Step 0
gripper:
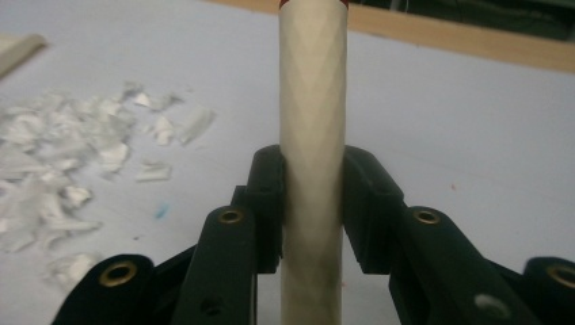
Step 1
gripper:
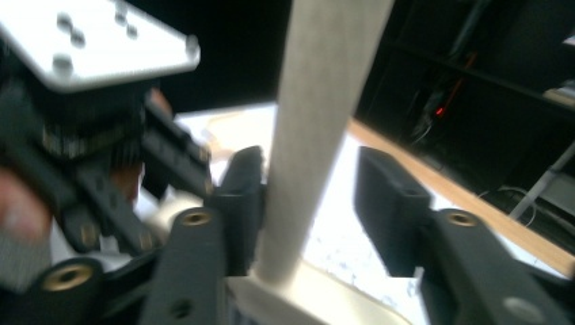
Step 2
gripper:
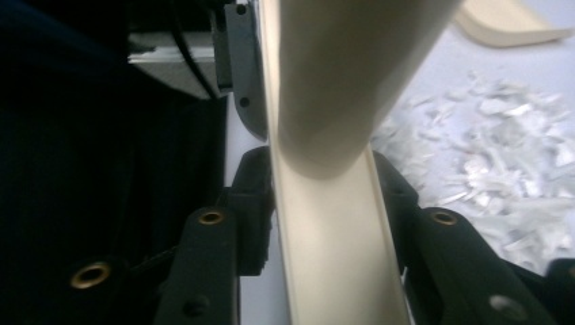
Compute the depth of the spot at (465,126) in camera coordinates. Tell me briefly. Looks like 23.6 cm.
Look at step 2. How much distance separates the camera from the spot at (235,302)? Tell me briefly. The camera is 5.0 cm from the spot at (235,302).
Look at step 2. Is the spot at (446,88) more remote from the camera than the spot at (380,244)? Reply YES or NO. YES.
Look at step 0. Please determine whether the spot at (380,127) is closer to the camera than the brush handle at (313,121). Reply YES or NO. NO.
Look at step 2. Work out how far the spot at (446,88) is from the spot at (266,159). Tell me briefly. I'd say 23.0 cm.
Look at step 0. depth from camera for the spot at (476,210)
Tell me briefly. About 20.1 cm.
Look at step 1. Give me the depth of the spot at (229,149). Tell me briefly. Approximately 46.3 cm.
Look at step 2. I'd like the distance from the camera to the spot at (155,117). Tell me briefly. The depth is 26.5 cm.
